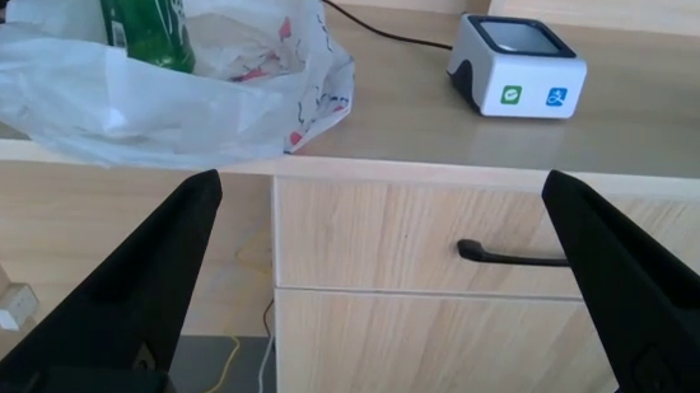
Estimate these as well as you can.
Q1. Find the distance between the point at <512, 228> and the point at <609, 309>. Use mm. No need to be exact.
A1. 272 mm

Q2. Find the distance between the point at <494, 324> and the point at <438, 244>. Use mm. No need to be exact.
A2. 140 mm

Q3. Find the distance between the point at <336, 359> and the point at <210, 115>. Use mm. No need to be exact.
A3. 359 mm

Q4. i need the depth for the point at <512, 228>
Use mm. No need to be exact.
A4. 355 mm

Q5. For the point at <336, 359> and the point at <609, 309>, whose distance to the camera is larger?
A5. the point at <336, 359>

